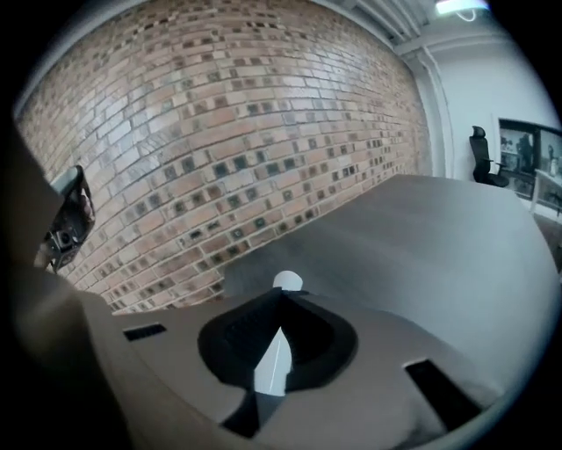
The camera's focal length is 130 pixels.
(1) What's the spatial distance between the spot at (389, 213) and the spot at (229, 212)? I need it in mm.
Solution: 578 mm
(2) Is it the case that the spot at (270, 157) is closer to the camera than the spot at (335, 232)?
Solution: no
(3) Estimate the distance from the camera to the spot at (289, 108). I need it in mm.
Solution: 454 mm
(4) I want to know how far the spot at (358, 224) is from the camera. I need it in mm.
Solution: 395 mm
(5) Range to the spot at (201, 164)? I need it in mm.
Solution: 395 mm
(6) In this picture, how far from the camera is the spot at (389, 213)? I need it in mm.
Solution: 388 mm
